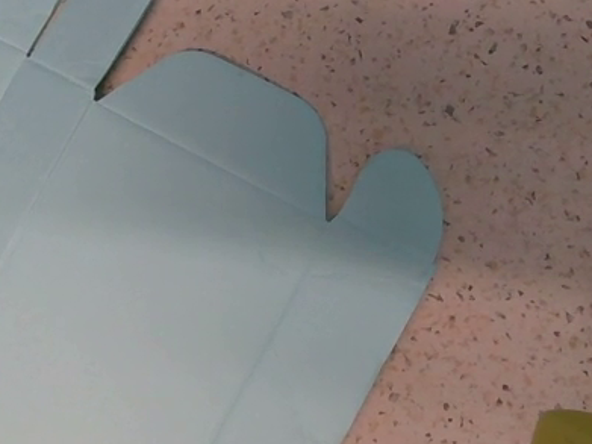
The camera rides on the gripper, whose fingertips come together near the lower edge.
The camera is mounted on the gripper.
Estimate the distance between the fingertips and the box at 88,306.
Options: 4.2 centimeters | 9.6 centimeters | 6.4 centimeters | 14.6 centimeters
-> 14.6 centimeters
